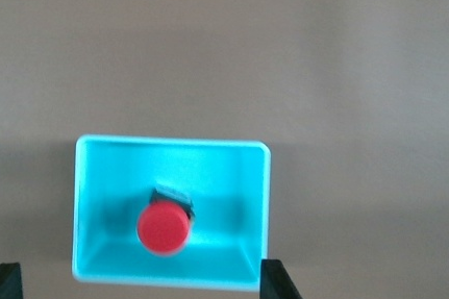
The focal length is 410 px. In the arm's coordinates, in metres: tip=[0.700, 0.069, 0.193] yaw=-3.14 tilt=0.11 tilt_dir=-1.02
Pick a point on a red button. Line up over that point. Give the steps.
Red button: at (164, 223)
Spot straight below the gripper: (166, 203)
Gap right in the picture ≈ -0.002 m
Gap up in the picture ≈ -0.013 m
Picture right, in the arm's axes = (cos(yaw), sin(yaw)) = (cos(-3.14), sin(-3.14)) = (-1.000, -0.002)
Picture up, in the arm's axes = (-sin(yaw), cos(yaw)) = (0.002, -1.000)
Move = gap right * picture right + gap up * picture up = -0.002 * (-1.000, -0.002) + (-0.013) * (0.002, -1.000) = (0.002, 0.013) m
Goal = tip + move = (0.700, 0.069) + (0.002, 0.013) = (0.702, 0.082) m
Length of the move = sqrt(0.002^2 + 0.013^2) = 0.013 m
Lined up already (within 0.02 m)? 0.013 < 0.02, so yes
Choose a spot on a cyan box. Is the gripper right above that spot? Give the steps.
Cyan box: at (222, 175)
Spot straight below the gripper: (166, 203)
Gap right in the picture ≈ 0.046 m
Gap up in the picture ≈ 0.010 m
Picture right, in the arm's axes = (cos(yaw), sin(yaw)) = (cos(-3.14), sin(-3.14)) = (-1.000, -0.002)
Picture up, in the arm's axes = (-sin(yaw), cos(yaw)) = (0.002, -1.000)
Move = gap right * picture right + gap up * picture up = 0.046 * (-1.000, -0.002) + 0.010 * (0.002, -1.000) = (-0.046, -0.010) m
Goal = tip + move = (0.700, 0.069) + (-0.046, -0.010) = (0.654, 0.059) m
Length of the move = sqrt((-0.046)^2 + (-0.010)^2) = 0.047 m
Lined up (within 0.02 m)? 0.047 >= 0.02, so no
